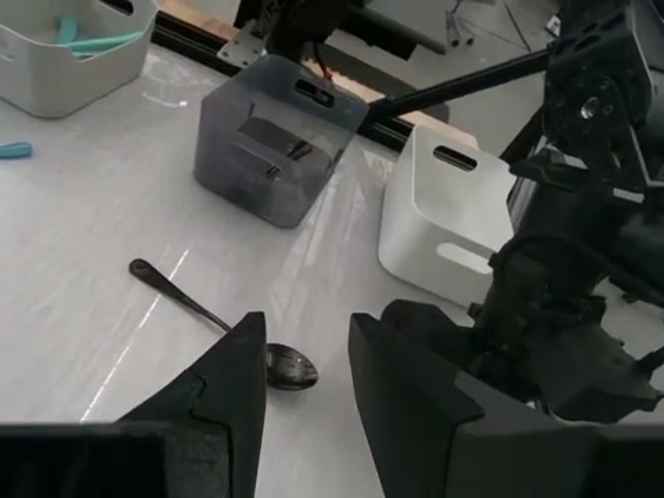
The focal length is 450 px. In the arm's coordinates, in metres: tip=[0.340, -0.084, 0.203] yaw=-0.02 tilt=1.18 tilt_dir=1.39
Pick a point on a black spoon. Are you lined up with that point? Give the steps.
Black spoon: at (291, 372)
Spot straight below the gripper: below the image
Offset right in the image ≈ 0.073 m
Offset up in the image ≈ 0.104 m
Image right, in the arm's axes = (cos(yaw), sin(yaw)) = (cos(-0.02), sin(-0.02)) = (1.000, -0.020)
Image up, in the arm's axes = (-sin(yaw), cos(yaw)) = (0.020, 1.000)
Move = offset right × image right + offset up × image up = 0.073 × (1.000, -0.020) + 0.104 × (0.020, 1.000) = (0.075, 0.103) m
Goal = tip + move = (0.340, -0.084) + (0.075, 0.103) = (0.415, 0.019) m
Length of the move = √(0.075² + 0.103²) = 0.127 m
Lined up (within 0.02 m)? 0.127 ≥ 0.02, so no
